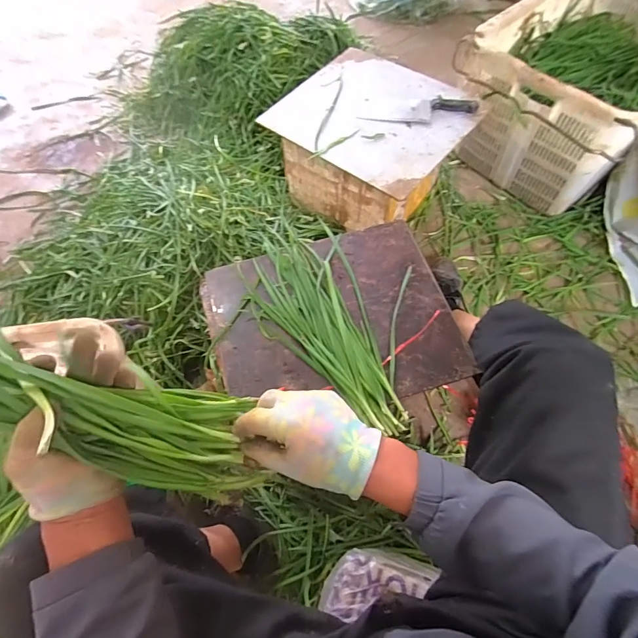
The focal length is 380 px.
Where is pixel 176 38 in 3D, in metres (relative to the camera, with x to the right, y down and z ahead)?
(-0.502, -0.989, 1.326)

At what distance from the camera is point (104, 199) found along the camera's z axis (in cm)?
124.7

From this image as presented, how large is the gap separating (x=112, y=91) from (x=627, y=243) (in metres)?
1.949

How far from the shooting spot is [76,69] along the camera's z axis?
1699 mm

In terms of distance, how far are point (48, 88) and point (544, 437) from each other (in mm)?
2219

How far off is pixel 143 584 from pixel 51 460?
136 mm

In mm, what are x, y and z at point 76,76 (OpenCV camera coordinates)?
(-1076, -1073, 1668)

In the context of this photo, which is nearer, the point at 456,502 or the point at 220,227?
the point at 456,502

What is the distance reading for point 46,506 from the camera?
0.320 meters

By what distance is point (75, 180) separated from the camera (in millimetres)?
1354

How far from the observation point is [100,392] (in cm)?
33.3

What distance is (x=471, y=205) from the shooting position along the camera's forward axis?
3.767ft

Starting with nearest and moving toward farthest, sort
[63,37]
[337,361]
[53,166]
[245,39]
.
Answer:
[337,361], [245,39], [53,166], [63,37]

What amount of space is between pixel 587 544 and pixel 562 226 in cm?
99.4

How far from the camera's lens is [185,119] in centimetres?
135.9

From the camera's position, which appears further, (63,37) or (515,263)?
(63,37)

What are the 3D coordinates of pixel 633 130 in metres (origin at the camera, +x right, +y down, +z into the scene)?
(0.637, -0.383, 0.762)

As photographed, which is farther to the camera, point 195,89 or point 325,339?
point 195,89

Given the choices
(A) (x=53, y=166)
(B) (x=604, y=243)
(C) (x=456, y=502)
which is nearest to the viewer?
(C) (x=456, y=502)

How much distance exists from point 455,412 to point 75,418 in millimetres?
807

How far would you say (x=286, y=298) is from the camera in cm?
74.1

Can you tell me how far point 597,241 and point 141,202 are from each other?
131.2 cm

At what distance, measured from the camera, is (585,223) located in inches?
41.87
